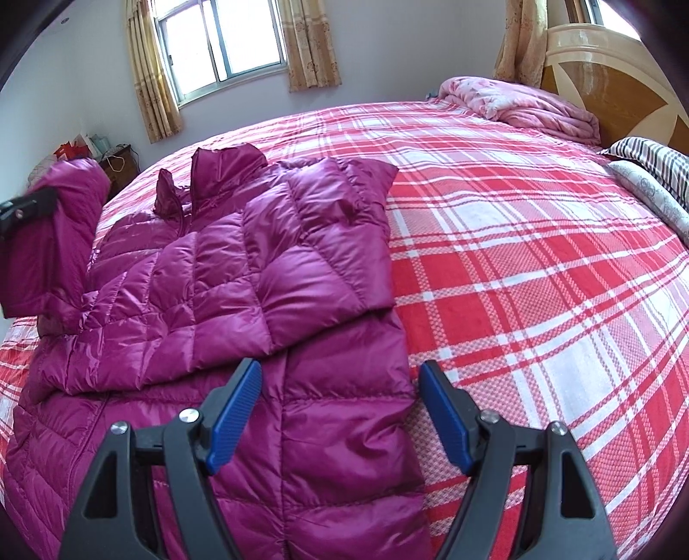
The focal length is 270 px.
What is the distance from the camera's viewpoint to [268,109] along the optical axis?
1.466 metres

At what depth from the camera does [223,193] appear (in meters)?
0.249

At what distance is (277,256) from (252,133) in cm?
74.7

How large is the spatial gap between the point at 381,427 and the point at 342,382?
0.025 metres

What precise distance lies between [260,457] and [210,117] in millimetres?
2109

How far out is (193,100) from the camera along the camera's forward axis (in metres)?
1.324

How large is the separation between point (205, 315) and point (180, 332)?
0.018m

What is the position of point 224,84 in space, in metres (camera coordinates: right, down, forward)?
(-0.802, -1.499, 1.308)

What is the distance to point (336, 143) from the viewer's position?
0.391 meters

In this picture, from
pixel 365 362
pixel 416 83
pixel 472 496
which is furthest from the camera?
pixel 416 83

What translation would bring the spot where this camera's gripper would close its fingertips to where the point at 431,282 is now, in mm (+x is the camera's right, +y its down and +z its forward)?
(55, -44, 23)

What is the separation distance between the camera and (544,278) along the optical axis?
5.41 inches

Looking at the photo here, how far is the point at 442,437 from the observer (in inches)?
2.94

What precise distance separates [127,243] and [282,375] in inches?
10.33

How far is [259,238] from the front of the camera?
16.5 cm

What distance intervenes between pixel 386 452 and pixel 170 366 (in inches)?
4.38

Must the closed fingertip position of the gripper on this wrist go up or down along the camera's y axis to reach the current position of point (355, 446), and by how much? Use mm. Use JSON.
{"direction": "down", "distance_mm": 21}

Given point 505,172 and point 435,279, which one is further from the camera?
point 505,172

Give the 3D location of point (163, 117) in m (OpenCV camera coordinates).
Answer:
(-1.253, -1.277, 1.276)

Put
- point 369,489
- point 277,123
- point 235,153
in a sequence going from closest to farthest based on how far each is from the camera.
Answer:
point 369,489 → point 235,153 → point 277,123

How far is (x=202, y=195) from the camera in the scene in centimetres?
23.8

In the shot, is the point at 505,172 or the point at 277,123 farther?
the point at 277,123

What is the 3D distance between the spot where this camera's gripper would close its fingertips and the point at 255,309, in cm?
5.2

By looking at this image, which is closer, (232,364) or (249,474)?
(249,474)

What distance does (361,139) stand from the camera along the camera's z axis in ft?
1.282

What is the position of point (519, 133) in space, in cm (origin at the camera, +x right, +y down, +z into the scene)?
(41.4, -36.4, 40.8)

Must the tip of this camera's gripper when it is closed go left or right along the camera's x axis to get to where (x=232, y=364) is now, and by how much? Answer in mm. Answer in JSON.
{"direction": "left", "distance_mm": 53}
